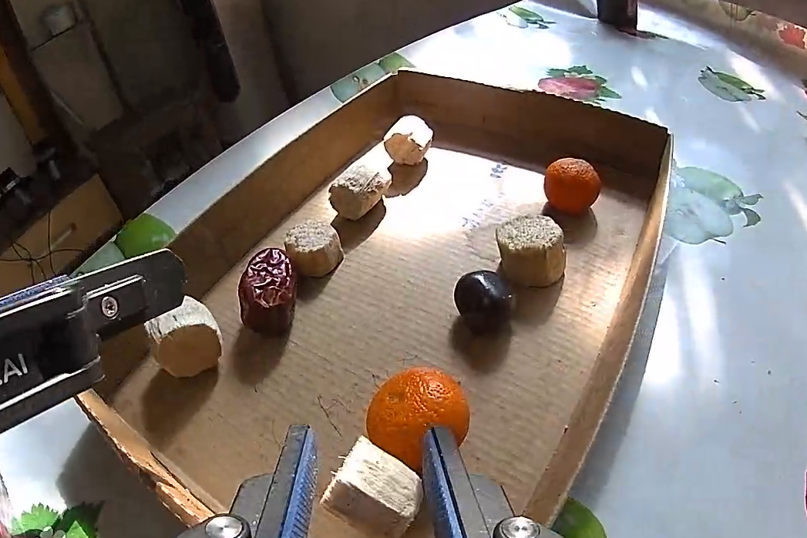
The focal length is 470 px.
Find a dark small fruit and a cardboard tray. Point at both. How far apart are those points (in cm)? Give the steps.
Dark small fruit: at (481, 295), depth ≈ 18.8 cm
Cardboard tray: at (541, 382), depth ≈ 17.9 cm
Gap across the image ≈ 4.2 cm
Depth gap = 18.8 − 17.9 = 0.9 cm
Straight-line distance = √(gap across the image² + depth gap²) = √(4.2² + 0.9²) = 4.3 cm
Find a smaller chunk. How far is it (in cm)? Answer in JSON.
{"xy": [374, 490], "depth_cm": 12.3}
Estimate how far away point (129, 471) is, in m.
0.186
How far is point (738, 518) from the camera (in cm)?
12.5
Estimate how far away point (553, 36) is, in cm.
43.4
